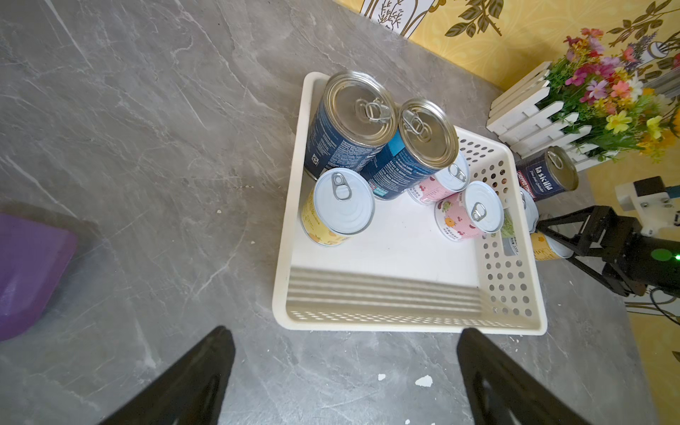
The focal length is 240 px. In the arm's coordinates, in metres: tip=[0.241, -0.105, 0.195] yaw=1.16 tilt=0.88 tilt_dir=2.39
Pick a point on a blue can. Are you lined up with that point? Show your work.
Blue can: at (352, 127)
Going straight down, the gripper lands at: (291, 318)
Error right in the picture ~ 0.046 m
Error up in the picture ~ 0.165 m
Picture right, in the arm's axes = (cos(yaw), sin(yaw)) = (cos(1.16), sin(1.16)) = (0.399, 0.917)
Picture up, in the arm's axes = (-sin(yaw), cos(yaw)) = (-0.917, 0.399)
Move = error right * picture right + error up * picture up = 0.046 * (0.399, 0.917) + 0.165 * (-0.917, 0.399) = (-0.133, 0.108) m
Target = tip + move = (0.241, -0.105) + (-0.133, 0.108) = (0.108, 0.003) m
Distance to move = sqrt((-0.133)**2 + 0.108**2) = 0.171 m
Lined up (within 0.02 m)? 0.171 >= 0.02, so no
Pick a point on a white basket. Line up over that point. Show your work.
White basket: at (383, 282)
Going straight down, the gripper lands at: (291, 318)
Error right in the picture ~ 0.139 m
Error up in the picture ~ 0.032 m
Picture right, in the arm's axes = (cos(yaw), sin(yaw)) = (cos(1.16), sin(1.16)) = (0.399, 0.917)
Picture up, in the arm's axes = (-sin(yaw), cos(yaw)) = (-0.917, 0.399)
Move = error right * picture right + error up * picture up = 0.139 * (0.399, 0.917) + 0.032 * (-0.917, 0.399) = (0.026, 0.140) m
Target = tip + move = (0.241, -0.105) + (0.026, 0.140) = (0.267, 0.035) m
Distance to move = sqrt(0.026**2 + 0.140**2) = 0.142 m
Lined up to begin with (within 0.02 m)? 0.142 >= 0.02, so no
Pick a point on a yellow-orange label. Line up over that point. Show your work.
Yellow-orange label: at (544, 253)
Going straight down, the gripper lands at: (291, 318)
Error right in the picture ~ 0.413 m
Error up in the picture ~ 0.076 m
Picture right, in the arm's axes = (cos(yaw), sin(yaw)) = (cos(1.16), sin(1.16)) = (0.399, 0.917)
Picture up, in the arm's axes = (-sin(yaw), cos(yaw)) = (-0.917, 0.399)
Move = error right * picture right + error up * picture up = 0.413 * (0.399, 0.917) + 0.076 * (-0.917, 0.399) = (0.095, 0.409) m
Target = tip + move = (0.241, -0.105) + (0.095, 0.409) = (0.336, 0.304) m
Distance to move = sqrt(0.095**2 + 0.409**2) = 0.420 m
Lined up to begin with (within 0.02 m)? 0.420 >= 0.02, so no
